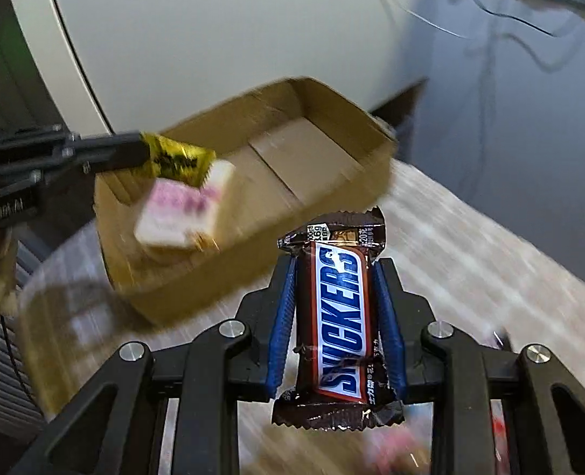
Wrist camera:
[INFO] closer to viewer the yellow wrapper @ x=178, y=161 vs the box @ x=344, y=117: The yellow wrapper
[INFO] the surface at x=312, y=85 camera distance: 13 inches
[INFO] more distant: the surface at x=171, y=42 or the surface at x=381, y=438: The surface at x=171, y=42
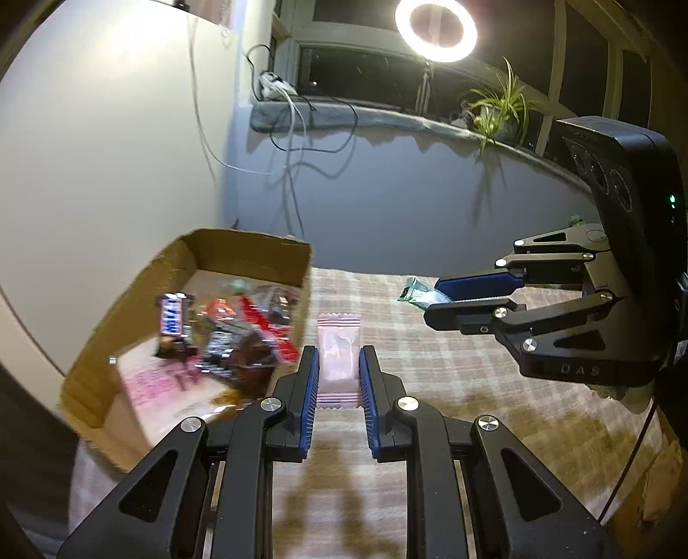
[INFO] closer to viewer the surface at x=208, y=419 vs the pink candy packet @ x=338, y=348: The pink candy packet @ x=338, y=348
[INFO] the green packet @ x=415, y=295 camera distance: 6 inches
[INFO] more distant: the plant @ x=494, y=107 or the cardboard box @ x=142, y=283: The plant
